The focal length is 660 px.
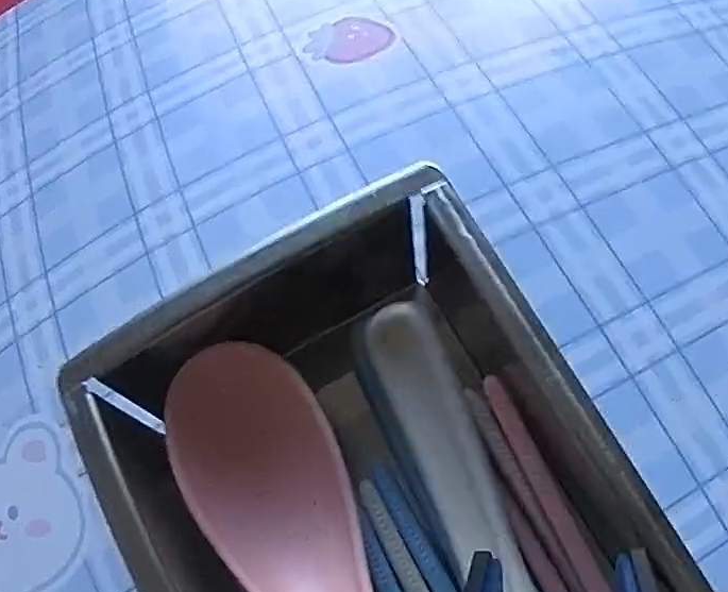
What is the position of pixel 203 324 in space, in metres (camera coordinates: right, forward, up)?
(-0.035, 0.142, -0.005)

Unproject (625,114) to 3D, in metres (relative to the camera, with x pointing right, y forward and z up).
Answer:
(0.081, 0.196, 0.062)

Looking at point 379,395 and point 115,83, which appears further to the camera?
point 115,83

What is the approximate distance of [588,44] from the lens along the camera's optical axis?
0.691 ft

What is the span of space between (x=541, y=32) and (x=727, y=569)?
184 mm

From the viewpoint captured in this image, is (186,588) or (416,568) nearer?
(186,588)

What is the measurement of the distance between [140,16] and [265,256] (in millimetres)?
165

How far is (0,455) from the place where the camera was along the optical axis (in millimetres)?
173

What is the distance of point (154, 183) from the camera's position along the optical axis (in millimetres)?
203

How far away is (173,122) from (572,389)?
0.161 meters

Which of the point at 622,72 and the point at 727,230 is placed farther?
the point at 622,72

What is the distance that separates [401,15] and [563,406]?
16.3 centimetres

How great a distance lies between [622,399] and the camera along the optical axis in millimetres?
158

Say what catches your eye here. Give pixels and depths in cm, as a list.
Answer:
- narrow steel tray [558, 370]: 12.2 cm
- white plastic spoon [452, 497]: 13.9 cm

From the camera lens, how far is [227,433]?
0.464ft

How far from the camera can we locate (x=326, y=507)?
138 mm

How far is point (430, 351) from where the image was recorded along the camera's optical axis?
0.152 metres

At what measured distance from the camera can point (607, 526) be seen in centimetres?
12.1
